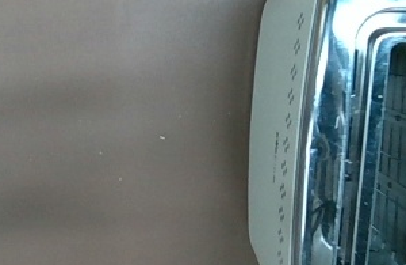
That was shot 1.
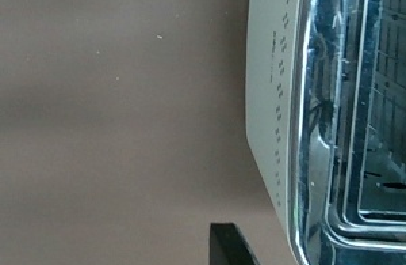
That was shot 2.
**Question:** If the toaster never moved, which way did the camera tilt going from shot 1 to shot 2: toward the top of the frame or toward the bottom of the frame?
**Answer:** Toward the bottom of the frame.

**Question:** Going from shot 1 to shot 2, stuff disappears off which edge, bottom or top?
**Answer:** Top.

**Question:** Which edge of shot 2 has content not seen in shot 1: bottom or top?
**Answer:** Bottom.

